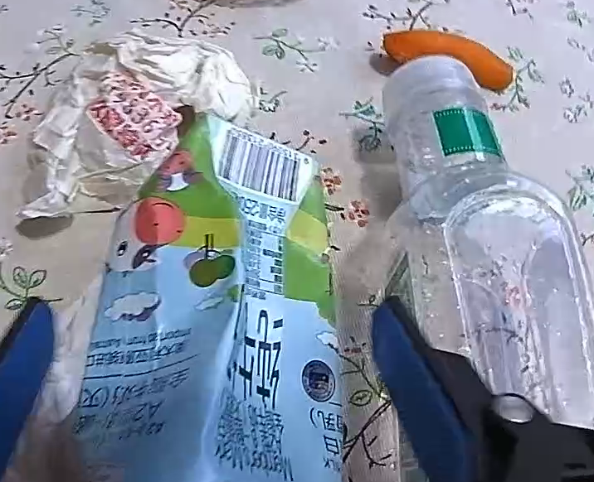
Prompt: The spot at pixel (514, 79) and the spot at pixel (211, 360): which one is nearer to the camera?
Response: the spot at pixel (211, 360)

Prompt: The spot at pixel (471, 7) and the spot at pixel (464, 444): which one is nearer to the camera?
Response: the spot at pixel (464, 444)

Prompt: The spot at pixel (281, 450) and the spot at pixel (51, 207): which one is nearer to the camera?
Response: the spot at pixel (281, 450)

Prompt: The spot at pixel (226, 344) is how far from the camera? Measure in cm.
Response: approximately 10.6 cm

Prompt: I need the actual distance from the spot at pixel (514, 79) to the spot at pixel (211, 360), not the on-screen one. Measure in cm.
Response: approximately 21.7 cm

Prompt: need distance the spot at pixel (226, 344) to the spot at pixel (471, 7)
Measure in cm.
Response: approximately 25.1 cm

